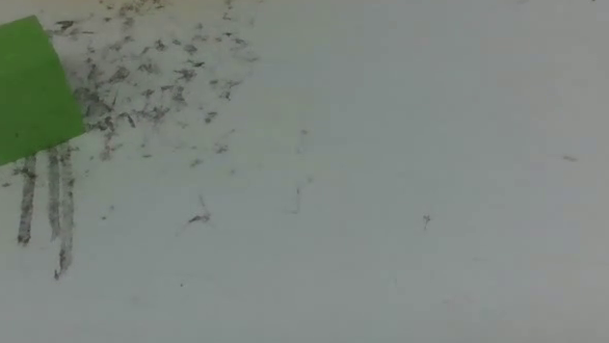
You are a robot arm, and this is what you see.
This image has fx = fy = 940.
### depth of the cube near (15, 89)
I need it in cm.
32.3

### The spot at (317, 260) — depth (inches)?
11.3

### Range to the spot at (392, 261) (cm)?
28.3

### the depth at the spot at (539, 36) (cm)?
35.8

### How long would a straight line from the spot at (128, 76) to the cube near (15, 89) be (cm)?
5.7

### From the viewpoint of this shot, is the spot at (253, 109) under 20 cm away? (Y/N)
N

